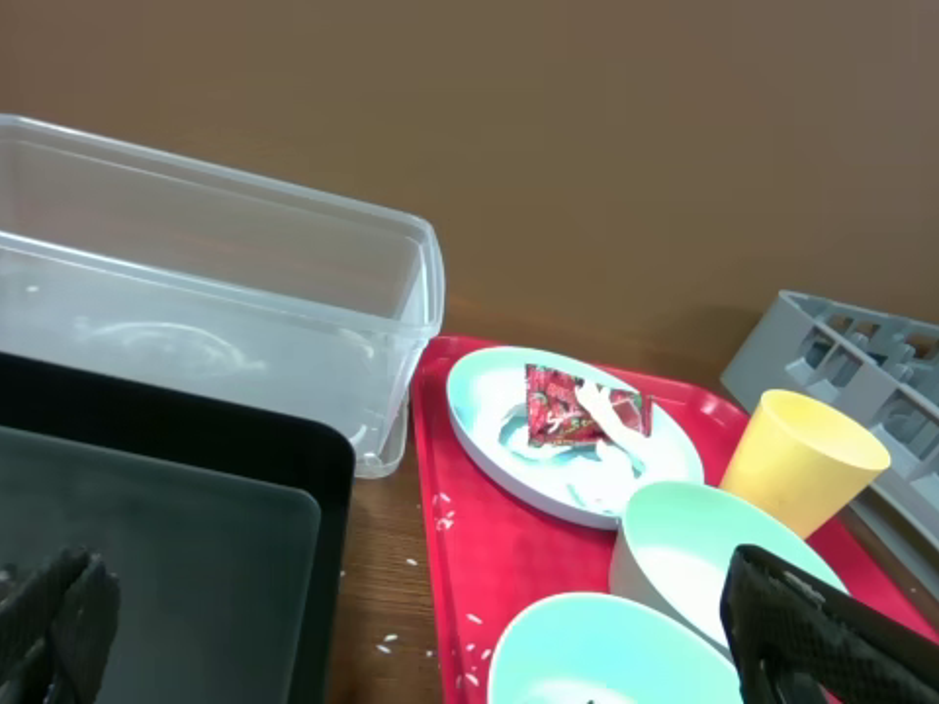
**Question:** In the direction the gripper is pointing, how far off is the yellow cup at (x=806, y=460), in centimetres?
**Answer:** 23.2

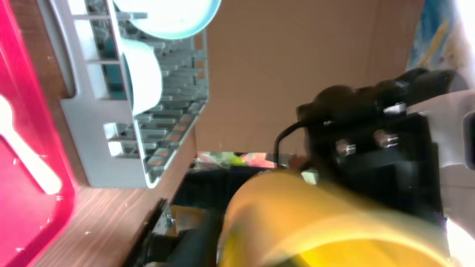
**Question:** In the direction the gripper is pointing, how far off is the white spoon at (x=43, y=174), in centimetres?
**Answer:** 17.5

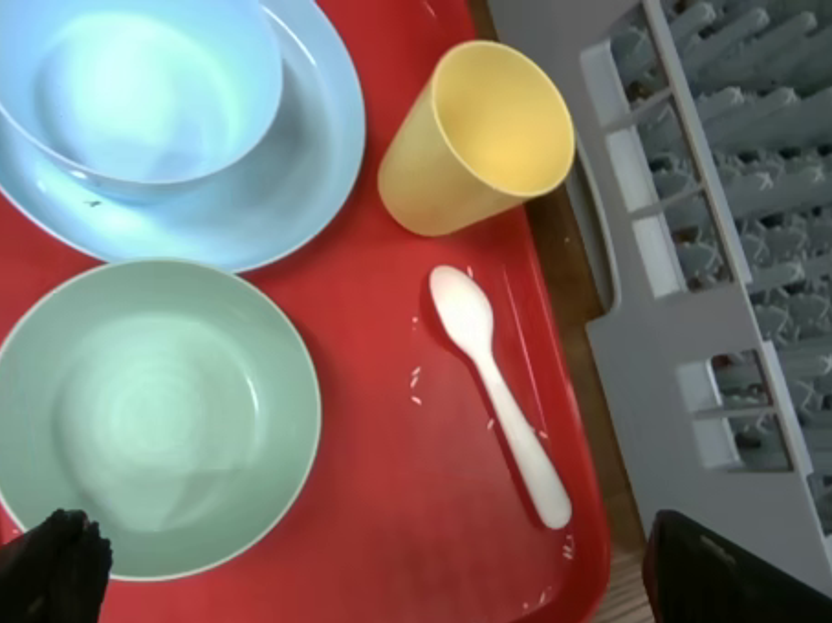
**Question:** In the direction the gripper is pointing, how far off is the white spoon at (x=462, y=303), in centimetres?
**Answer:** 23.2

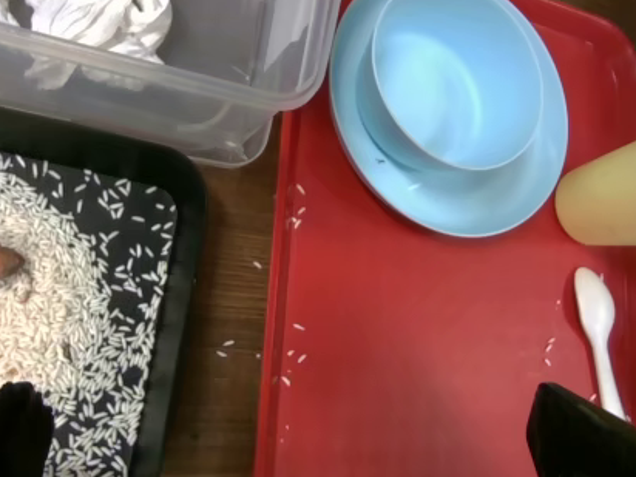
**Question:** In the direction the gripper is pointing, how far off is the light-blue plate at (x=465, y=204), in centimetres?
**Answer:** 23.8

